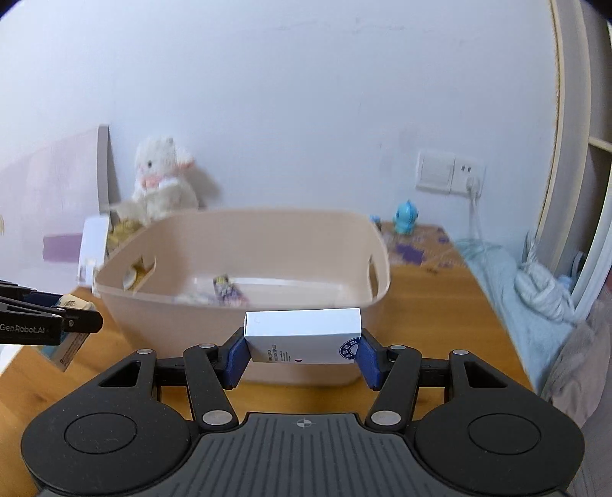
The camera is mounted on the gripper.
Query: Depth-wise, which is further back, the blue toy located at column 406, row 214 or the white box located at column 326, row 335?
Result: The blue toy
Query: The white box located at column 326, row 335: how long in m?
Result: 0.051 m
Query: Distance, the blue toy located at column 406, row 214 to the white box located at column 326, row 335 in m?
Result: 0.507 m
